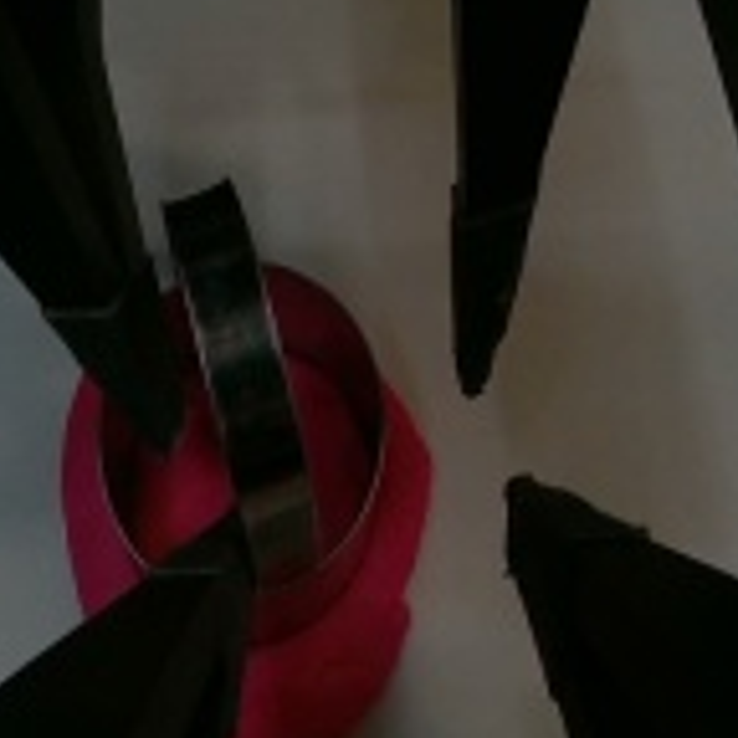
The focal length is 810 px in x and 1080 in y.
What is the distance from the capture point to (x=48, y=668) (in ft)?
0.310

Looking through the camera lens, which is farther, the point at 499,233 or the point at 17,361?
the point at 17,361

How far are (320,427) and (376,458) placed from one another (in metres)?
0.013

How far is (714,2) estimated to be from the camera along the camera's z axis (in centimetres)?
20.9

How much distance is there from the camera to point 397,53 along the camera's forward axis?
7.72 inches

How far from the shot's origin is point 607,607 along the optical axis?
0.105m

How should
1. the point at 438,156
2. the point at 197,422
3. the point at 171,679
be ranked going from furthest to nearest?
the point at 438,156 > the point at 197,422 > the point at 171,679

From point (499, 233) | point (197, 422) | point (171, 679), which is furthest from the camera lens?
point (197, 422)

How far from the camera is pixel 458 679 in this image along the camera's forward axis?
0.497ft

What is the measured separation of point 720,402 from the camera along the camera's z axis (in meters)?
0.172

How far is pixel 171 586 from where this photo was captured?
0.117 meters

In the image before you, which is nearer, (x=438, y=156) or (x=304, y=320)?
(x=304, y=320)

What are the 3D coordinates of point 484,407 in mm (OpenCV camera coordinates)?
(24, 6, 169)

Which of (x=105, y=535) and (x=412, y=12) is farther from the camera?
(x=412, y=12)

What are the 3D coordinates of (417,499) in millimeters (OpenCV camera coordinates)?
(9, 19, 157)

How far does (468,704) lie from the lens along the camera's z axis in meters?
0.150

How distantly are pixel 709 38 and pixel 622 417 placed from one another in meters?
0.086

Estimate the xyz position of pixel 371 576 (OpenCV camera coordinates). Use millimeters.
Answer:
(0, 29, 149)

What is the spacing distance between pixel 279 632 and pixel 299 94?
0.317 ft

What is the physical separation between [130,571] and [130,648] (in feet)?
0.144

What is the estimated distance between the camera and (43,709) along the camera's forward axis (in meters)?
0.086

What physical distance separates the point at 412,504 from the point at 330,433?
0.063ft

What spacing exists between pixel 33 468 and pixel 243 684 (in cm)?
5.6
